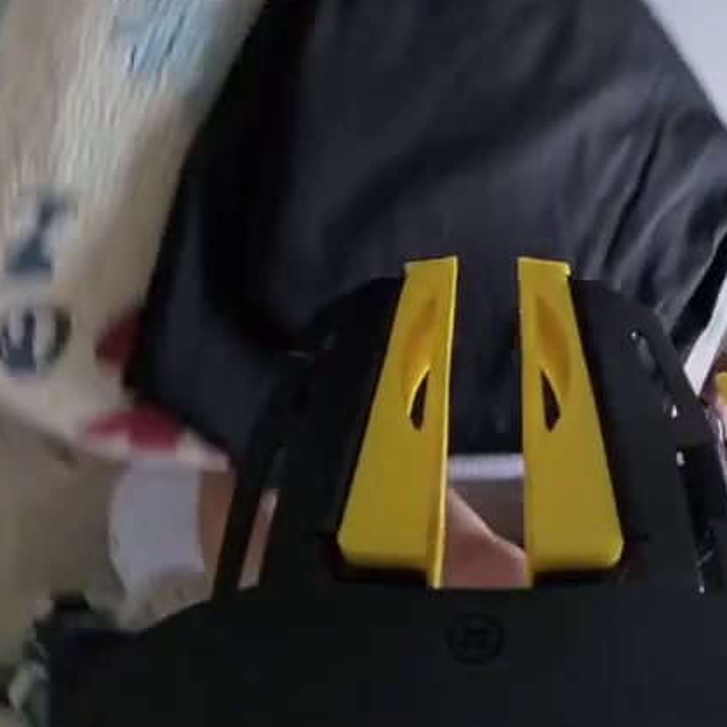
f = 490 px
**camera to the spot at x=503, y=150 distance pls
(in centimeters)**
Approx. 26.9 centimeters.

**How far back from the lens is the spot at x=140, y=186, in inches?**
Approx. 8.5 inches.

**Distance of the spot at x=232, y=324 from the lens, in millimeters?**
Approx. 254 millimeters.

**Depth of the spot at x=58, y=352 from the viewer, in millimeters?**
Approx. 227 millimeters.

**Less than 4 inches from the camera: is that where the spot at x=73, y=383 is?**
No.

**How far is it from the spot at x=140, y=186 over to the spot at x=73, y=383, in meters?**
Approx. 0.104 meters.

